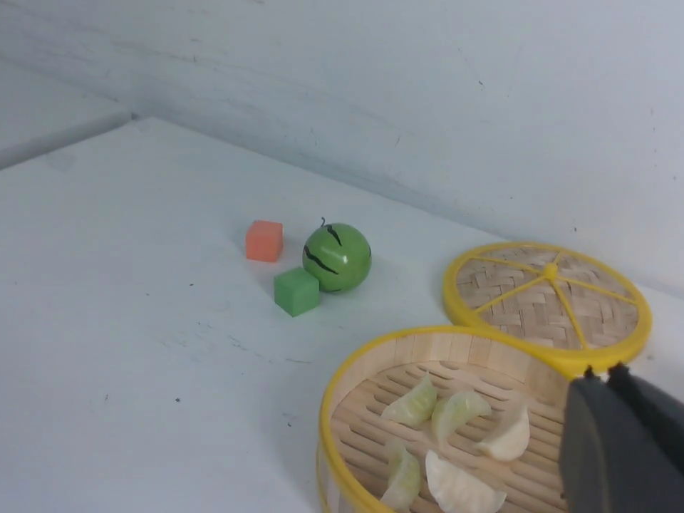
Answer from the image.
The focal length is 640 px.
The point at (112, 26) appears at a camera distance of 43.4 inches.
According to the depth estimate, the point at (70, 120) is 42.1 inches from the camera.
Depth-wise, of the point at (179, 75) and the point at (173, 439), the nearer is the point at (173, 439).
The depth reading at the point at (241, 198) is 35.1 inches.
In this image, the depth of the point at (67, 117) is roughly 42.3 inches.
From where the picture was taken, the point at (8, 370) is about 23.3 inches away.
